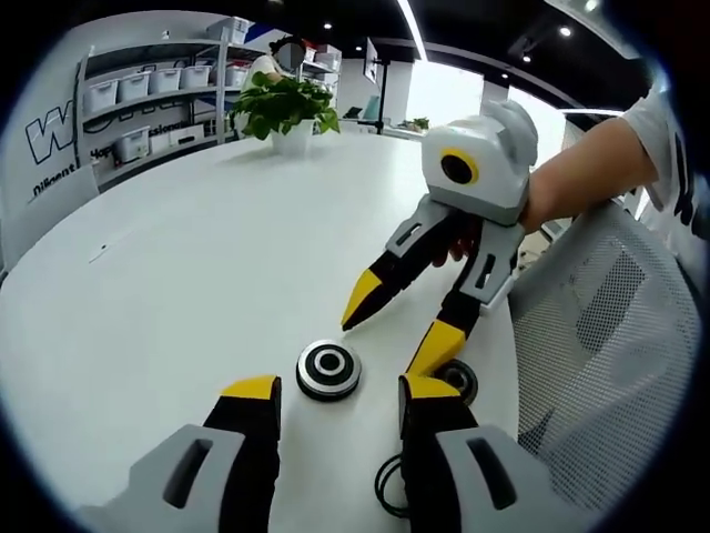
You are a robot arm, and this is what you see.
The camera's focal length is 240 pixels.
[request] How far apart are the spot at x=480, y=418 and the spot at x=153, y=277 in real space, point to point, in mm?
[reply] 362 mm
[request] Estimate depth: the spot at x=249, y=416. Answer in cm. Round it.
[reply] 7 cm
